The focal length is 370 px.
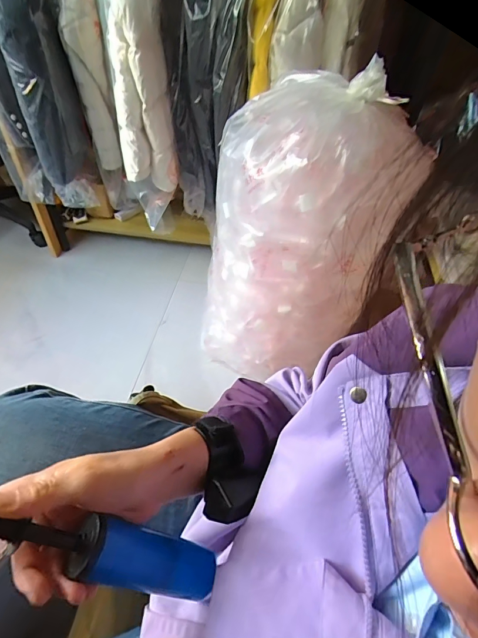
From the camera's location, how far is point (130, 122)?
1.006 metres

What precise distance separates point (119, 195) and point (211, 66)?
576mm

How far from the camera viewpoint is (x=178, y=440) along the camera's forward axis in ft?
1.082

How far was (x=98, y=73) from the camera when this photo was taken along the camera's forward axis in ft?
3.469

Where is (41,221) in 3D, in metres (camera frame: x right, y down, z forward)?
(-0.762, -0.375, 1.446)

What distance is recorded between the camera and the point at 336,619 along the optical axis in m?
0.219

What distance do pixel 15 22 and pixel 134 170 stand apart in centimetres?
40.9

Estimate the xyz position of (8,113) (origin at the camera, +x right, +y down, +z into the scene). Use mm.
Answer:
(-679, -607, 1105)

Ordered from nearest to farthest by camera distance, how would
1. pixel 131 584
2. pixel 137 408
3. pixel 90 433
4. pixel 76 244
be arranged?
1. pixel 131 584
2. pixel 90 433
3. pixel 137 408
4. pixel 76 244

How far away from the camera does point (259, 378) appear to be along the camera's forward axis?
105.3cm

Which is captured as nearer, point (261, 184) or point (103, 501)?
point (103, 501)

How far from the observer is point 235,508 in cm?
30.8

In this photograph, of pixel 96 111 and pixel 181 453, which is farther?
pixel 96 111

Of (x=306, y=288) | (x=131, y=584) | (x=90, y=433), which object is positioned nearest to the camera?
(x=131, y=584)

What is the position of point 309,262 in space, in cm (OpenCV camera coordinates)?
(14.3, -11.5, 76.2)

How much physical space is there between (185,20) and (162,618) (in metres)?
1.116

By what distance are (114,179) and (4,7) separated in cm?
48.3

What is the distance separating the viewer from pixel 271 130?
2.340 ft

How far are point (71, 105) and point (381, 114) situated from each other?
86.3 cm

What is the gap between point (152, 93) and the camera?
0.970 m

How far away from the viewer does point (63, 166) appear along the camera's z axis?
1.152 meters

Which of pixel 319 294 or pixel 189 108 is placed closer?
pixel 319 294

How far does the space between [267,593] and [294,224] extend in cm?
59.5
